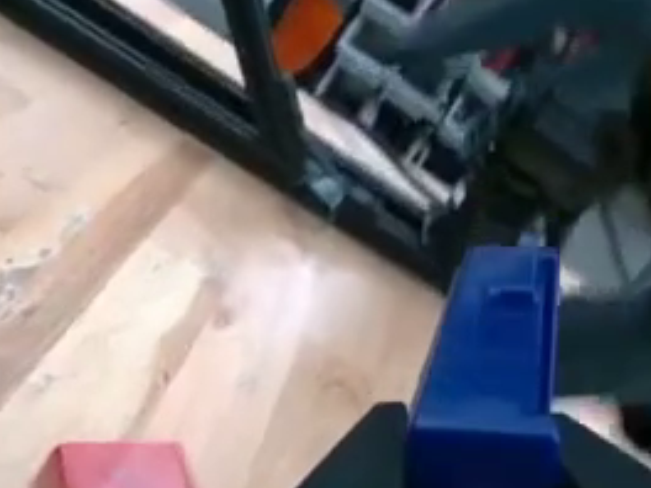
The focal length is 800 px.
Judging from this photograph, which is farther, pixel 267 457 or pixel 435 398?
pixel 267 457

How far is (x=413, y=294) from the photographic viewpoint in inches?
20.18

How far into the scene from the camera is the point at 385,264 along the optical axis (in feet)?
1.719

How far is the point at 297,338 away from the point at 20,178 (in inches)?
5.99

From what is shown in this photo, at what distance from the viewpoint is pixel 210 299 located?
1.300 ft

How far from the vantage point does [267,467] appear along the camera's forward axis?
1.075ft

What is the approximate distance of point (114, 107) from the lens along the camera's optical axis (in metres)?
0.494

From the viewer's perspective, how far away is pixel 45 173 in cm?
40.3

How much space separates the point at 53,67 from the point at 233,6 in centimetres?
11.3

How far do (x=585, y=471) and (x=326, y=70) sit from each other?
2.141 m

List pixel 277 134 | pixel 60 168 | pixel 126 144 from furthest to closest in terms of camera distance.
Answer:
1. pixel 277 134
2. pixel 126 144
3. pixel 60 168

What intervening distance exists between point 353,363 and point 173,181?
14.7 cm

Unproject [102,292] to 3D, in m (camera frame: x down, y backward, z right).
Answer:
(0.022, -0.357, -0.097)

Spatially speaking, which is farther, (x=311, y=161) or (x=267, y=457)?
(x=311, y=161)

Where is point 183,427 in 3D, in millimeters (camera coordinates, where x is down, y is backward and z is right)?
(74, -319, -56)

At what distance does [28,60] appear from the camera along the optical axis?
47.9 cm

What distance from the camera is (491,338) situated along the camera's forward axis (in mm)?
102

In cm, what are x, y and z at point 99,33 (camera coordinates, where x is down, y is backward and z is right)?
(-12.9, -51.4, -13.8)

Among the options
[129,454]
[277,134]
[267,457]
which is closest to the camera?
[129,454]

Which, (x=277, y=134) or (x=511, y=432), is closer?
(x=511, y=432)

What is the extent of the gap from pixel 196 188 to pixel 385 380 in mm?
157

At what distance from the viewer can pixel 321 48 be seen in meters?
2.363

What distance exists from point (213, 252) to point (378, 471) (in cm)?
35.5
